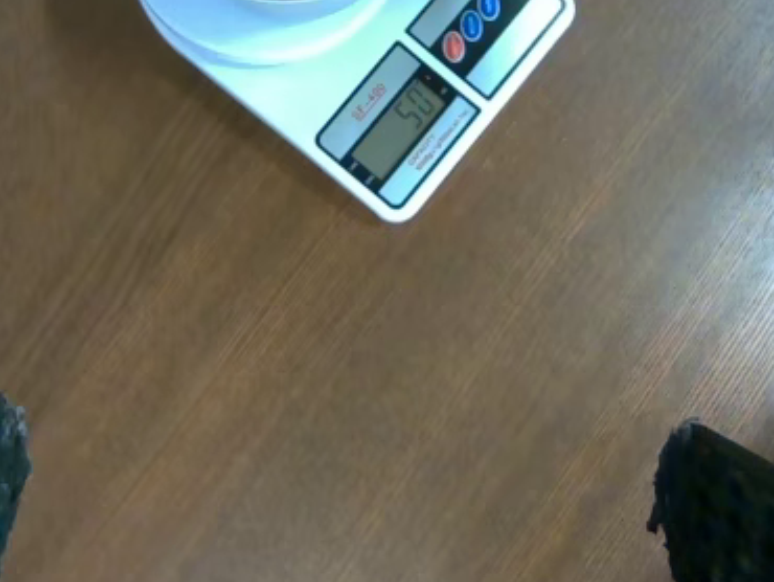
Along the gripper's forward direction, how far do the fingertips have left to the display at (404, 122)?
roughly 25.7 centimeters

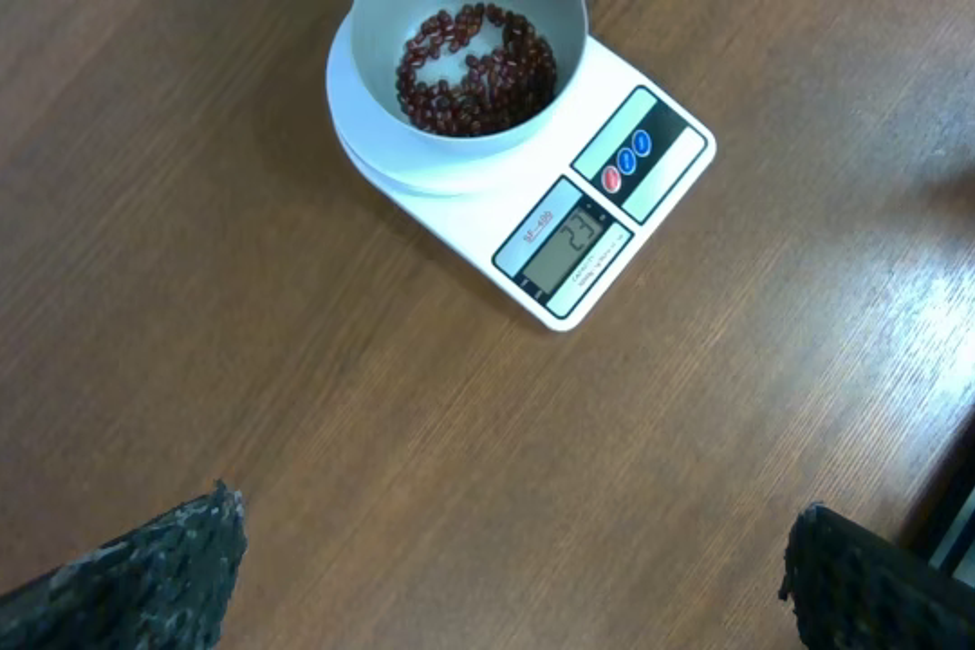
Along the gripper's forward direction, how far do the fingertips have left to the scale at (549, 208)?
roughly 26.7 centimeters

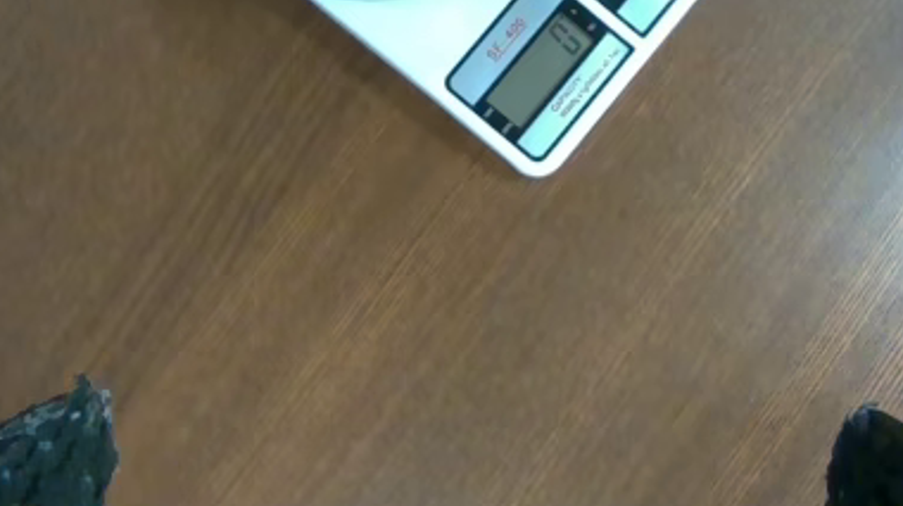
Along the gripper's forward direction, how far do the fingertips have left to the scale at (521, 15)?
roughly 26.6 centimeters

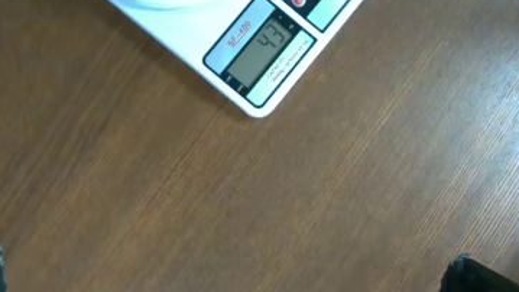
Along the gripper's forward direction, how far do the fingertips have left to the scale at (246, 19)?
roughly 26.7 centimeters

